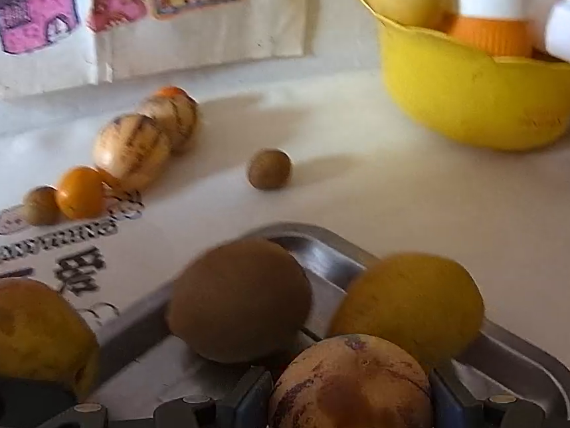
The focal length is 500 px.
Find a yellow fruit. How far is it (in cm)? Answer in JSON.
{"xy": [411, 307], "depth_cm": 19.2}
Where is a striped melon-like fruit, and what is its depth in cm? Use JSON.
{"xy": [351, 413], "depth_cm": 11.9}
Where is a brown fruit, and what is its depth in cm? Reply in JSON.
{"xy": [238, 310], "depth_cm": 20.1}
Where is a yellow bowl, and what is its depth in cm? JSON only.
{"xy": [484, 94], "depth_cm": 31.7}
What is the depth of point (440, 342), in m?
0.192
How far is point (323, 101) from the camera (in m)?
0.417
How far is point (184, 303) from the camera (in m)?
0.210
